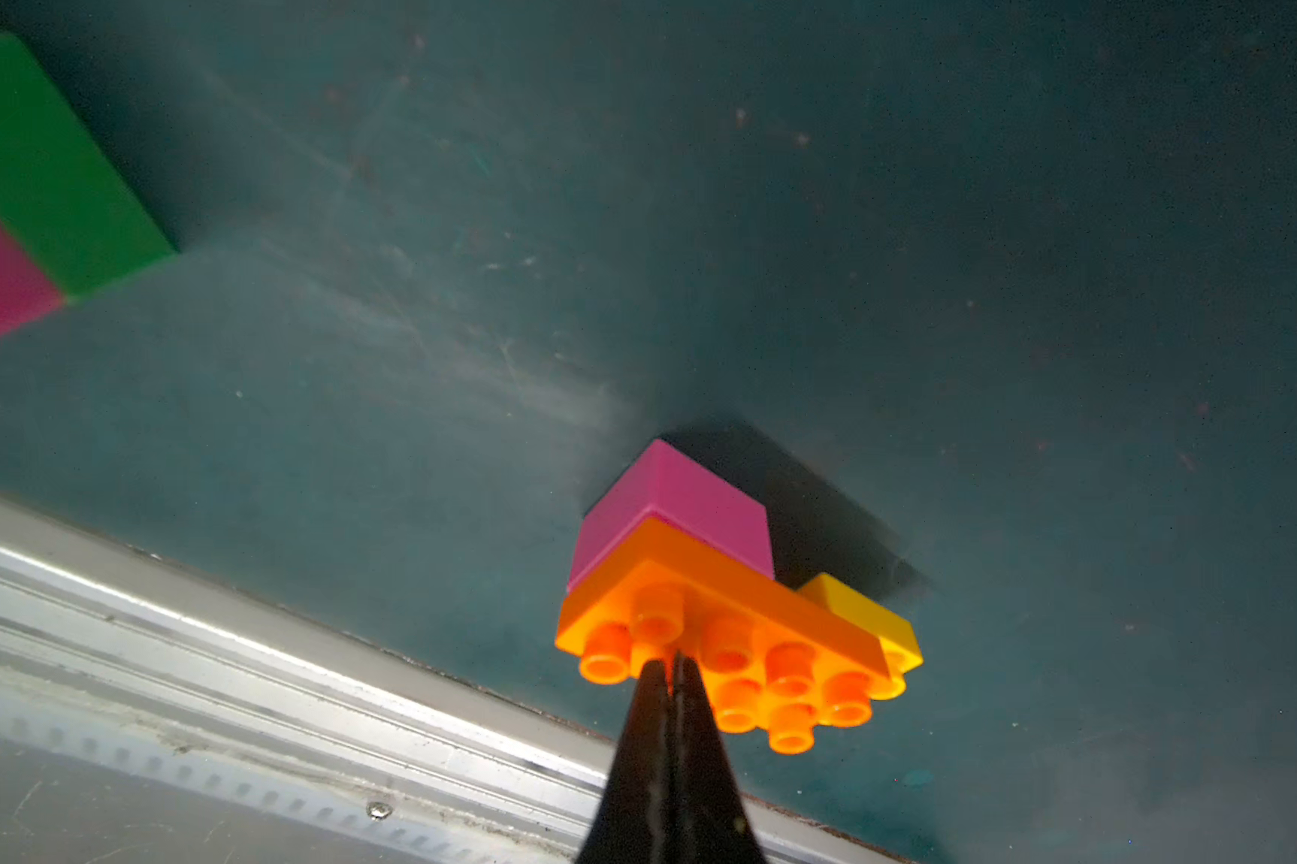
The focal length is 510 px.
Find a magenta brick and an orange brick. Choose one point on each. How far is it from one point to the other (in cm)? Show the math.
Magenta brick: at (668, 490), depth ≈ 9.7 cm
Orange brick: at (798, 671), depth ≈ 9.1 cm
Gap in the image plane ≈ 3.8 cm
Depth gap = 9.7 − 9.1 = 0.6 cm
Distance = √(gap in the image plane² + depth gap²) = √(3.8² + 0.6²) = 3.8 cm
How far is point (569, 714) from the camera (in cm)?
17.2
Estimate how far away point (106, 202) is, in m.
0.08
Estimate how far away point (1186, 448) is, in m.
0.10
